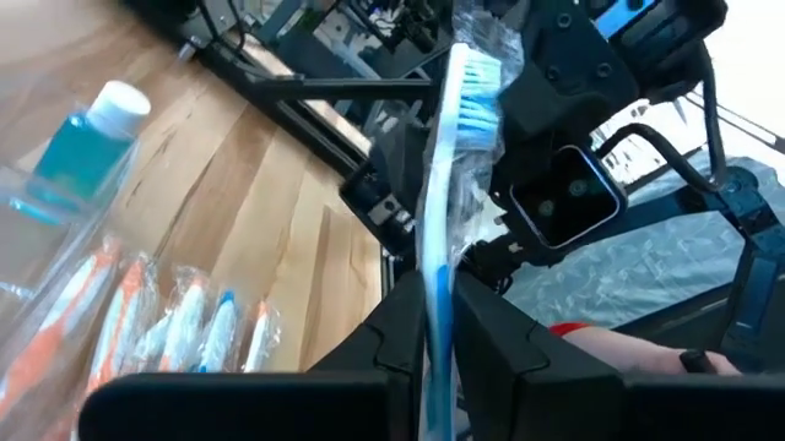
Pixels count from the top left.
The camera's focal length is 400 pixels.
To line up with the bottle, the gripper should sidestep left.
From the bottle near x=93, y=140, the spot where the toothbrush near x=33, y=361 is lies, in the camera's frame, 1 cm to the left, 11 cm down and 2 cm back.
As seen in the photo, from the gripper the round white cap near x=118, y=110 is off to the left.
